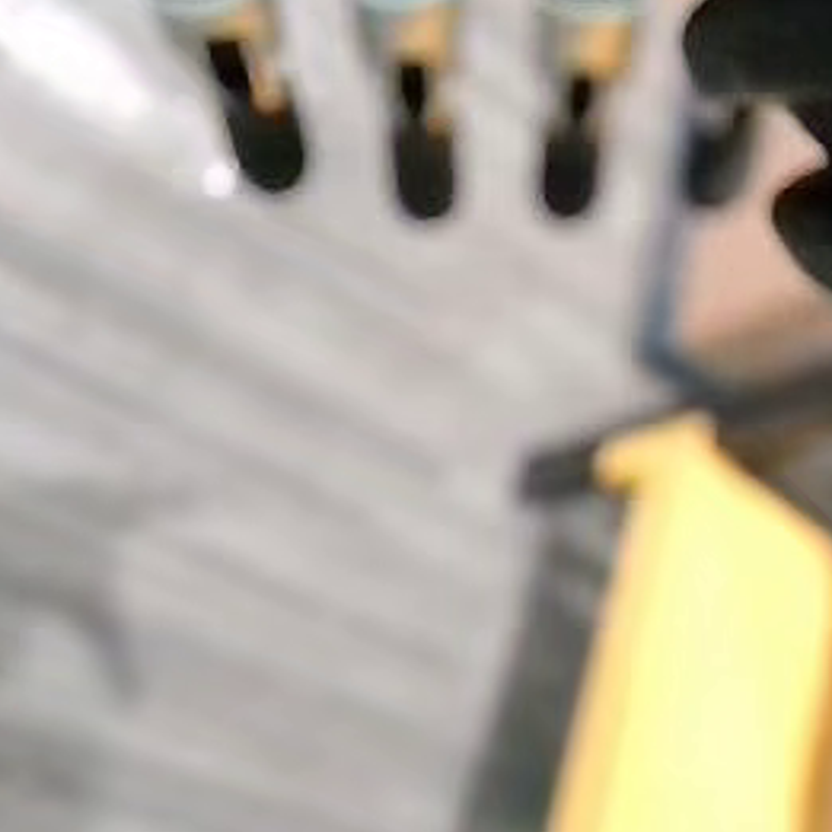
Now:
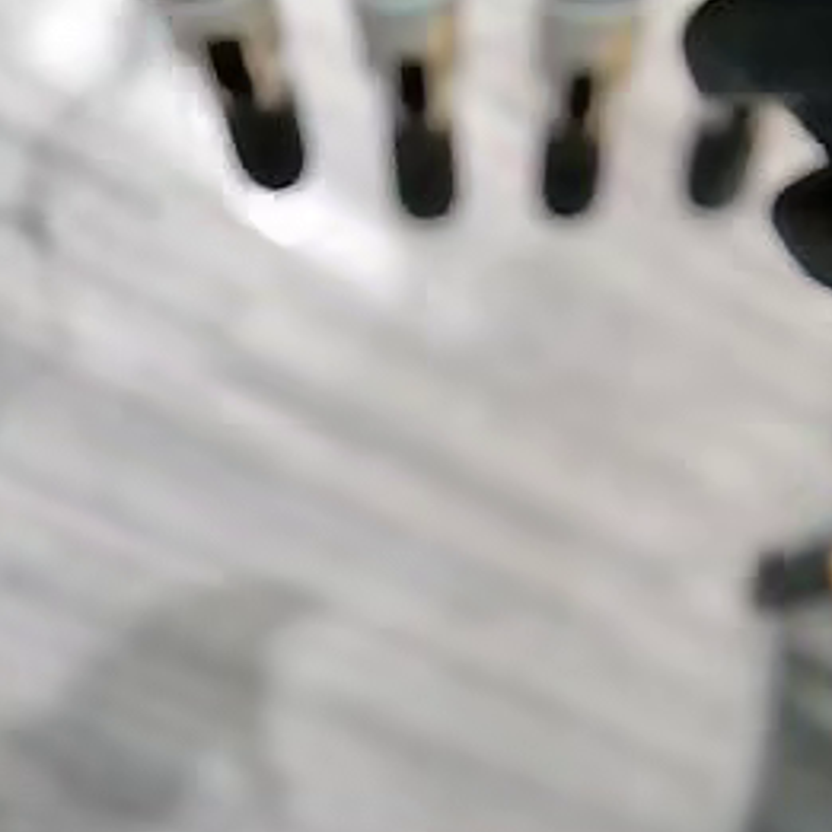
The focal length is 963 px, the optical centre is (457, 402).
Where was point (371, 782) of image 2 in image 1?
[80, 668]
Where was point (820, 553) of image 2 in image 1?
[586, 448]
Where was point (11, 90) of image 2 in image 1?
out of view
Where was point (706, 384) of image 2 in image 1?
[493, 271]
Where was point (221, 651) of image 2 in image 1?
out of view
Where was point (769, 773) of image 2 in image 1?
[516, 660]
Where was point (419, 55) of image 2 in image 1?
on the gripper
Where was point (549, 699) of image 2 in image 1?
[293, 585]
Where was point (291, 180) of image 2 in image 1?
on the gripper
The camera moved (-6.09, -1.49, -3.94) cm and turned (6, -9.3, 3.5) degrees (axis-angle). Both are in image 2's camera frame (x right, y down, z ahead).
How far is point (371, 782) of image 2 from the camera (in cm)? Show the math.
In image 1: (80, 668)
Lens distortion: small
With the camera's turn undone = (80, 668) rotated by (-6, 9.3, -3.5) degrees = (260, 783)
Disparity in x = 260 - 371 = -111 px
Pixels from centre = 260 - 457 = -197 px
Depth = (focal length × move right - pixels from centre × move ahead) / disparity = (963 × (-6.09) - (-197) × (-3.94)) / (-111) = (-5864.67 - 776.18) / (-111) = -6640.85 / (-111) = 59.8 cm
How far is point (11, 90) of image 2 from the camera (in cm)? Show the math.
In image 1: out of view, so can't triangulate
Depth by eye ≈ 66.1 cm
